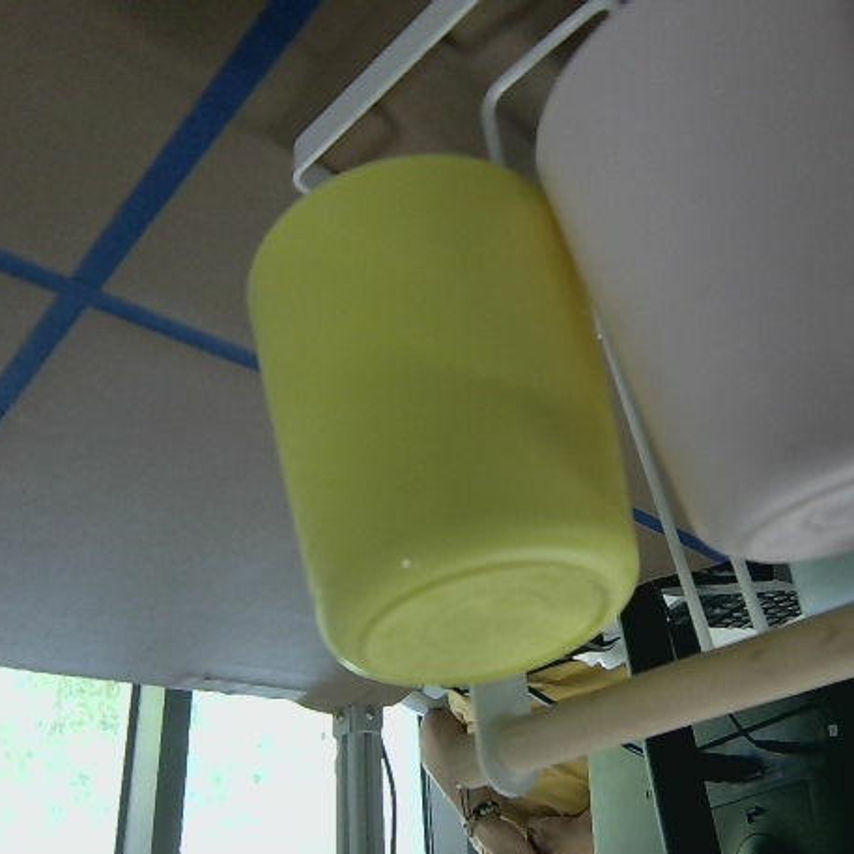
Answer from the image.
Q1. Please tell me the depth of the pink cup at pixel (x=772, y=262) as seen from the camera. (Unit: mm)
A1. 118 mm

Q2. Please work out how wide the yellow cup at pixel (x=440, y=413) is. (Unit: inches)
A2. 2.4 in

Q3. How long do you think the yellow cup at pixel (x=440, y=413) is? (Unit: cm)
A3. 10.3 cm

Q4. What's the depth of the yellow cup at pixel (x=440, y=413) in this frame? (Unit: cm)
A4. 14.1 cm

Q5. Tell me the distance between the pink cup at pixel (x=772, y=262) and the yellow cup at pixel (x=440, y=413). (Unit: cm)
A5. 5.7 cm

